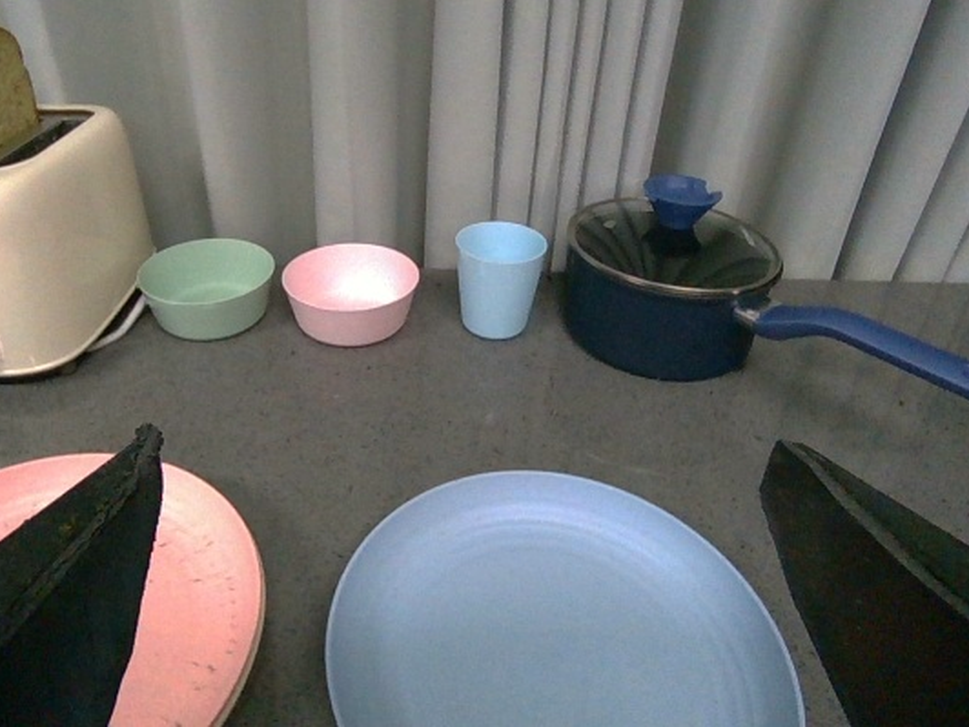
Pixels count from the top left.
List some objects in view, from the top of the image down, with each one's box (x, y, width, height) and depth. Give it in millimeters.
light blue cup: [455, 220, 93, 119], 652 mm
green bowl: [137, 239, 138, 102], 682 mm
pink bowl: [282, 244, 139, 102], 676 mm
blue plate: [326, 472, 479, 255], 397 mm

